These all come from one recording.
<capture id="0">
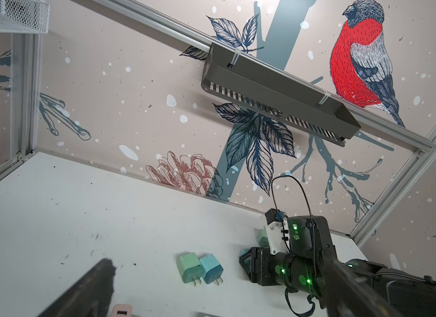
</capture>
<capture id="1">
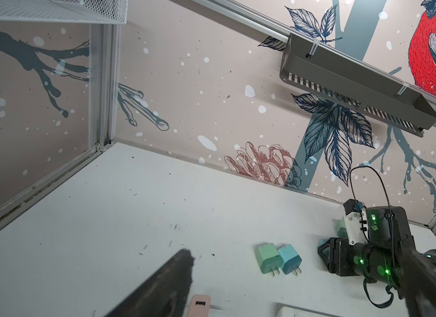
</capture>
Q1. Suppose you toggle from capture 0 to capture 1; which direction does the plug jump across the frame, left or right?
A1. Right

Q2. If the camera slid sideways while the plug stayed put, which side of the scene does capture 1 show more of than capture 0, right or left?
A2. Left

